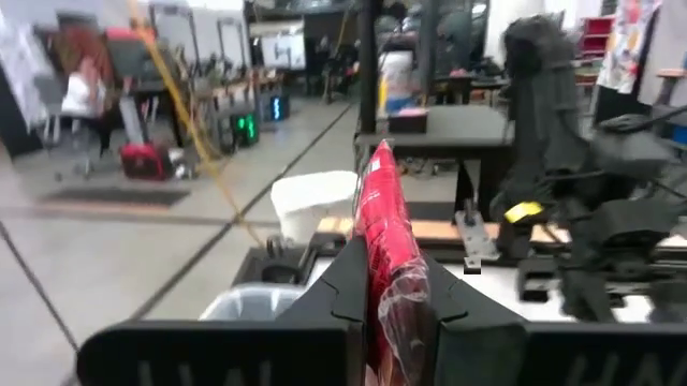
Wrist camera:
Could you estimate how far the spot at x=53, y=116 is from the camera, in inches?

Maybe 154.1 in.

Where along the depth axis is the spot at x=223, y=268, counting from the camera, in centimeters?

Its depth is about 223.2 cm.

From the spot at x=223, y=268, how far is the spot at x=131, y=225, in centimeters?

Looks like 118.3 cm.

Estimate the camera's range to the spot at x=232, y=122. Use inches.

About 199.2 in from the camera.

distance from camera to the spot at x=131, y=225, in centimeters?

Roughly 284.8 cm from the viewpoint.

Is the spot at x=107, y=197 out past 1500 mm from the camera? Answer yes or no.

yes

